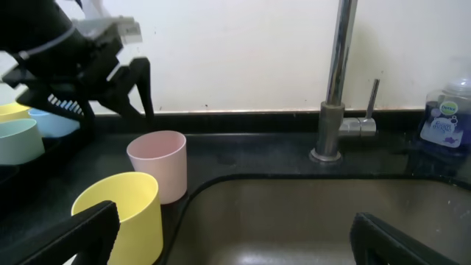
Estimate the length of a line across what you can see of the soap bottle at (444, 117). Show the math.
True size: about 12.2 cm
Edge pixels: (444, 87), (444, 155)
Size in pixels = 155 - 87 = 68 px
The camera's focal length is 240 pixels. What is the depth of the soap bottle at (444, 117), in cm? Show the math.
Distance = focal length * true size / size in pixels = 240 * 12.2 / 68 = 43.1 cm
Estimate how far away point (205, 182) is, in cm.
38.8
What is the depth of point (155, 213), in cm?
23.9
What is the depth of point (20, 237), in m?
0.302
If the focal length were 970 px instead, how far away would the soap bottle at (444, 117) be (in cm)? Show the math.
Distance = focal length * true size / size in pixels = 970 * 12.2 / 68 = 174.0 cm
